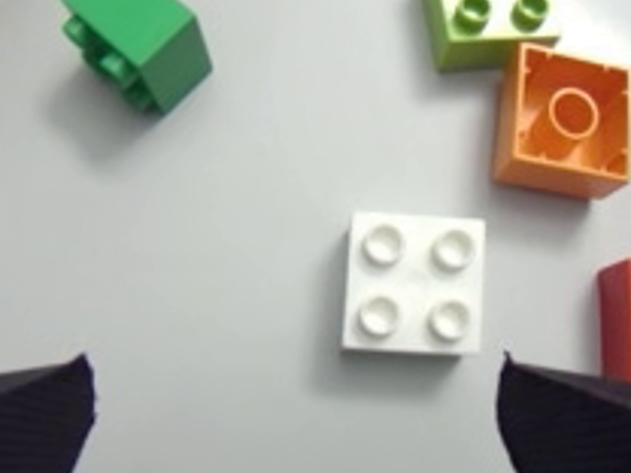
Can the camera see the dark green brick right now?
Answer:
Yes
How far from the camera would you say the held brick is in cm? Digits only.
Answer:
Not found
At which pixel can you see a four-stud light green brick, and how far away, in cm?
Answer:
(x=489, y=1), 16.4 cm
I'd like the distance from the camera to the spot at (x=577, y=295). I need it in cm. Digits only.
Answer:
17.2
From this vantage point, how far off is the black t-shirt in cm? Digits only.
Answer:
Can't see any black t-shirt
what is distance of the spot at (x=629, y=325) to the camera
I need it in cm. Digits only.
Answer:
15.5
Out of the spot at (x=523, y=386) and the white brick, which is closer in?
Answer:
spot at (x=523, y=386)
